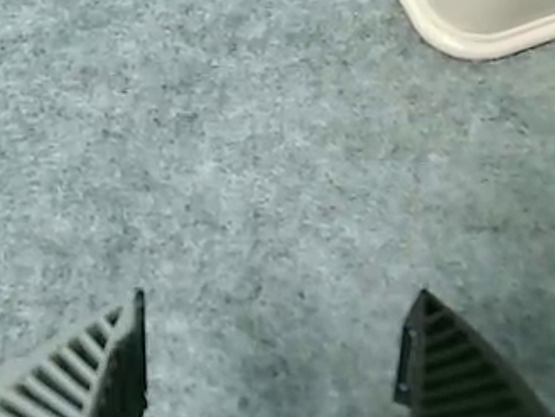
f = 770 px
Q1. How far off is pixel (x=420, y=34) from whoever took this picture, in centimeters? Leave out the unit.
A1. 18.7

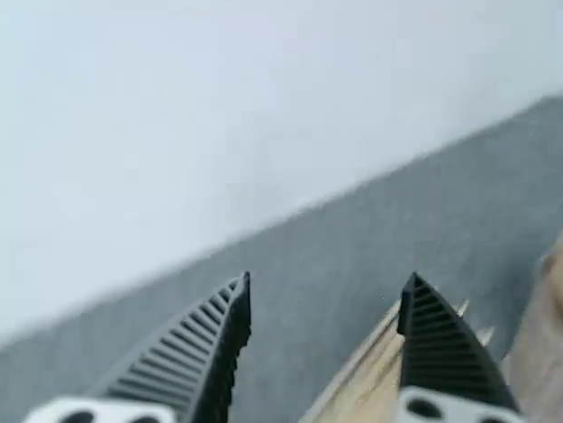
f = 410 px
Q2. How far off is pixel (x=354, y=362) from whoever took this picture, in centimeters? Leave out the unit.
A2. 37.5

